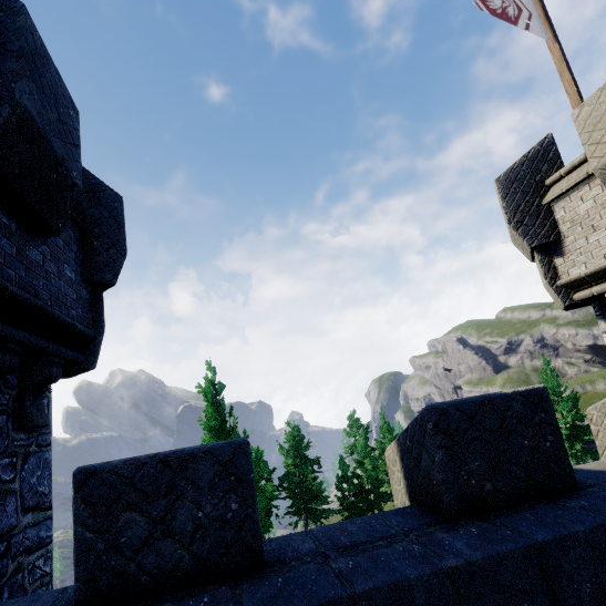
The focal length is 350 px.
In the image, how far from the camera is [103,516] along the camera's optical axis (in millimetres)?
2515

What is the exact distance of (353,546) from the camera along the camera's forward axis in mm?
2798

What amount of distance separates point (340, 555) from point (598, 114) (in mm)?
7612

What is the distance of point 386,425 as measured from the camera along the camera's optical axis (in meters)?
41.1

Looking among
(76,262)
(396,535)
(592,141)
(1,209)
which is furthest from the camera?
(592,141)

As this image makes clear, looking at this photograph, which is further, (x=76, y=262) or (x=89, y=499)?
(x=76, y=262)

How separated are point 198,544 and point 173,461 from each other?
0.65 m

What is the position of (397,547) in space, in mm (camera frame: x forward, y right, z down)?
(2656, 722, 1898)

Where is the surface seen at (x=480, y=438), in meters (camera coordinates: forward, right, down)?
(3.27, 1.63, 1.26)

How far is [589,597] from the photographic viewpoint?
2.41m

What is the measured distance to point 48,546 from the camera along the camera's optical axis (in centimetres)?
427

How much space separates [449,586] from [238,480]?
5.33ft

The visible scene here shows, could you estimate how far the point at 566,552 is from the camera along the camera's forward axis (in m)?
2.48

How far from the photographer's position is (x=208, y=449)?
9.17 feet

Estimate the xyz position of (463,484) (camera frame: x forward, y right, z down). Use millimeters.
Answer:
(3110, 1421, 1625)

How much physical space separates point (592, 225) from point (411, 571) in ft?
23.9

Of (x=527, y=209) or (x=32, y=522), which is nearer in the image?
(x=32, y=522)

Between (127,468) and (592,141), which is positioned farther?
(592,141)

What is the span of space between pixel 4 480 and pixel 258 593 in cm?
326

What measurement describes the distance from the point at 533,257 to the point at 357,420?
133ft

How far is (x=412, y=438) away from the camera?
3.54 meters

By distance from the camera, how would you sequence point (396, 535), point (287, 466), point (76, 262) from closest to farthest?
1. point (396, 535)
2. point (76, 262)
3. point (287, 466)

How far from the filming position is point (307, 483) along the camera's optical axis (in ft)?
112
